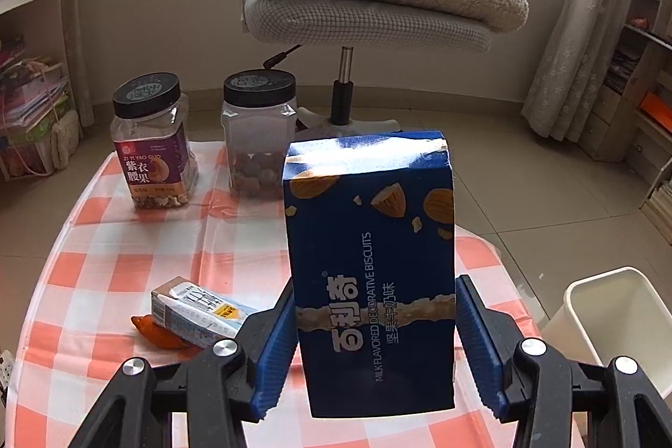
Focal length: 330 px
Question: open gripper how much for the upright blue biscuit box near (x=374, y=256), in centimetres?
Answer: 5 cm wide.

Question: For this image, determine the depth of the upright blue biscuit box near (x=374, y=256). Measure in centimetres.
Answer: About 10 cm.

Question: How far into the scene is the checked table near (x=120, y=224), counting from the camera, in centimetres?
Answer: Depth: 35 cm.

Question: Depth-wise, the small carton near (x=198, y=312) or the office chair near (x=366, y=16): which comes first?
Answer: The small carton is the nearer one.

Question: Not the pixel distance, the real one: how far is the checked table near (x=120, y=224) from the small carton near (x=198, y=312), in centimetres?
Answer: I'd say 24 cm.

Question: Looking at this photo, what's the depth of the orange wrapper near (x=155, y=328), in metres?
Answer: Somewhere near 0.24 m.

